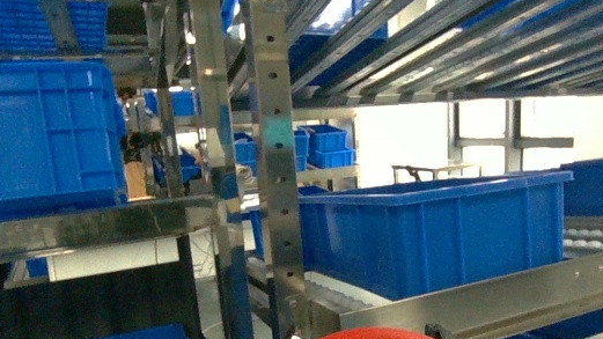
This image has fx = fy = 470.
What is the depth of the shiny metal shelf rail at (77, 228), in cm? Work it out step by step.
Physical size: about 4.0 cm
Edges: (76, 213), (80, 248)
Size in pixels = sqrt((80 - 76)^2 + (248 - 213)^2) = 35 px
Depth = focal length * physical size / size in pixels = 470 * 4.0 / 35 = 53.7 cm
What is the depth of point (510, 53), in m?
1.257
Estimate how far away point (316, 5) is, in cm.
70.9
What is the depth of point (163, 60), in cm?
110.9
